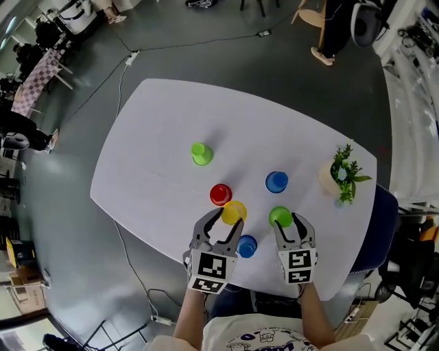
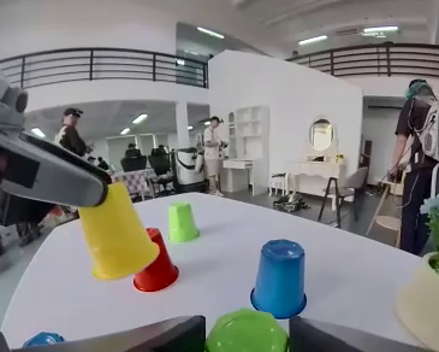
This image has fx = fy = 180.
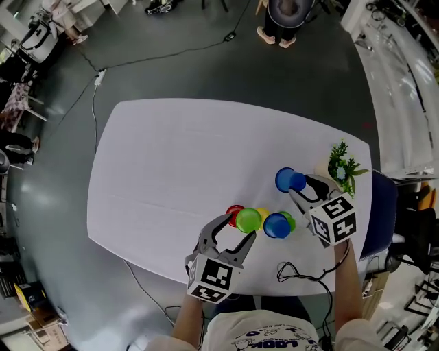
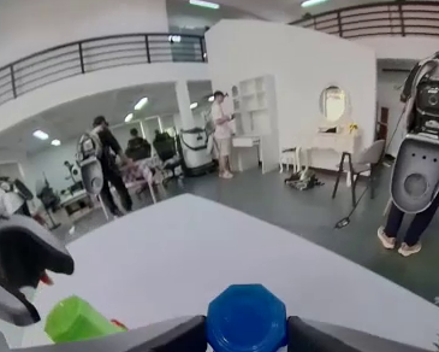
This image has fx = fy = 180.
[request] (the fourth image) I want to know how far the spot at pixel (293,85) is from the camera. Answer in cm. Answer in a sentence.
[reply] That's 351cm.
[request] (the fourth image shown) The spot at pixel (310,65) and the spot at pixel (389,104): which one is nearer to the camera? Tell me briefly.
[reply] Should be the spot at pixel (310,65).
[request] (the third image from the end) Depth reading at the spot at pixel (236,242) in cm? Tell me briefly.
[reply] Somewhere near 36cm.
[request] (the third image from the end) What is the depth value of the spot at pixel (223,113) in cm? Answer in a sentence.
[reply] I'd estimate 523cm.
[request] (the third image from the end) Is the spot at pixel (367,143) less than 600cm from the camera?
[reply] Yep
